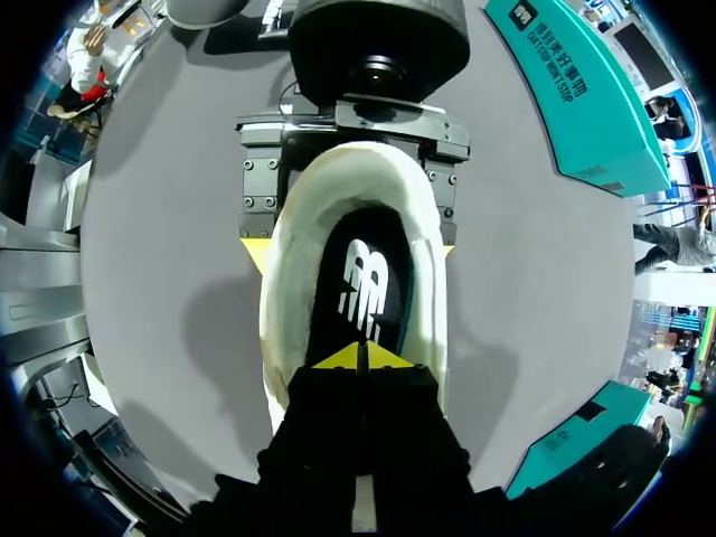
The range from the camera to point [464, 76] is 19 centimetres.
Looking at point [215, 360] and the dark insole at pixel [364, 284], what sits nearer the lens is the dark insole at pixel [364, 284].
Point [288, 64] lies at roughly 17 centimetres from the camera.
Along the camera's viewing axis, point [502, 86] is 20 centimetres out.
